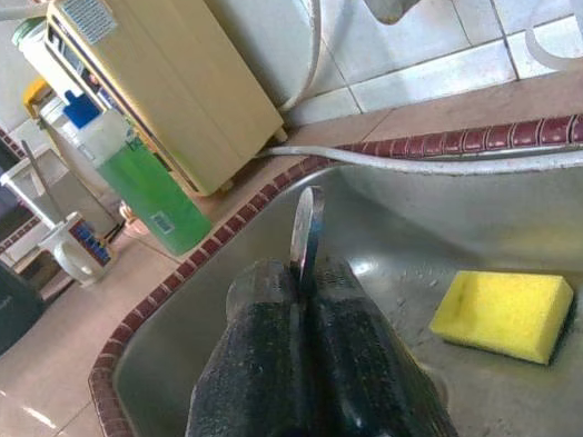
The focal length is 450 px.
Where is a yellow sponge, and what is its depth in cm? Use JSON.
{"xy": [504, 313], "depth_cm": 35.6}
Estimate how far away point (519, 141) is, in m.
0.293
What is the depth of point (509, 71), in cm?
35.4
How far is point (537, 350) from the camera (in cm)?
32.5
